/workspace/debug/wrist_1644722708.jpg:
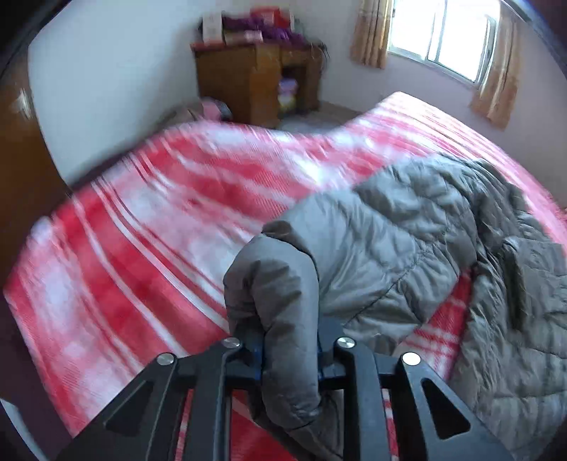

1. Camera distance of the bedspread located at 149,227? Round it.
8 inches
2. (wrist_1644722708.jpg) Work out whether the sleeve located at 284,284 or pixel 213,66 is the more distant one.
Pixel 213,66
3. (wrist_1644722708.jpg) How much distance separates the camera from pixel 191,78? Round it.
47 inches
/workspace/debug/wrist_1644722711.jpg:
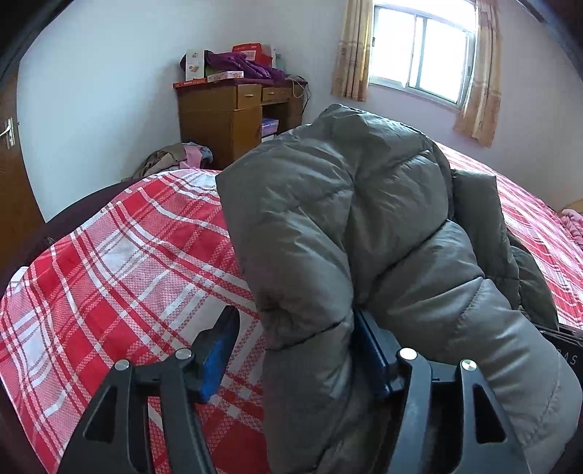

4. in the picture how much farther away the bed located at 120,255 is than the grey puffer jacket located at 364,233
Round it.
3 inches
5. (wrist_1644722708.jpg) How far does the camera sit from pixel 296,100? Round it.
69 inches
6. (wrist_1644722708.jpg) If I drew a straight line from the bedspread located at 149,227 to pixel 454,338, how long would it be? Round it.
13 inches
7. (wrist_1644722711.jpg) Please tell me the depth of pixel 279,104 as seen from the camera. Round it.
66 inches
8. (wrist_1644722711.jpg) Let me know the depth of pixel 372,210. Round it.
4 inches
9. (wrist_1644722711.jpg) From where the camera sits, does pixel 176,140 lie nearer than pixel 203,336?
No
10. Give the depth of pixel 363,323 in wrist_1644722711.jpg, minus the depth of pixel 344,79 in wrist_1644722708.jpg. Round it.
-63 inches
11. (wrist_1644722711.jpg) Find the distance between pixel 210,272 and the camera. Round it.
7 inches
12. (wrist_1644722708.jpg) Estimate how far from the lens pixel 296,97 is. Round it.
67 inches
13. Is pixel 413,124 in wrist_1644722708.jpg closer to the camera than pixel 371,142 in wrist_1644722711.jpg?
No
